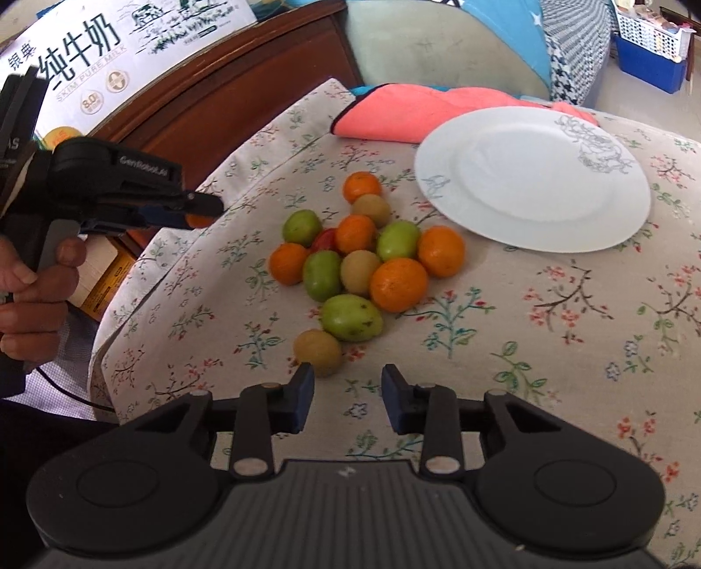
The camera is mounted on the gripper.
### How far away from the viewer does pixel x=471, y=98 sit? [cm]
About 29.6 cm.

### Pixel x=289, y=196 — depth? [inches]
About 12.6 in.

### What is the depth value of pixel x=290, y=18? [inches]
About 12.9 in.

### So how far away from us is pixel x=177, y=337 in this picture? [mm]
About 259 mm.

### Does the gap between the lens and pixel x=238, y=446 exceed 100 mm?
No.

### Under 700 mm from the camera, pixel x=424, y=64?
Yes.

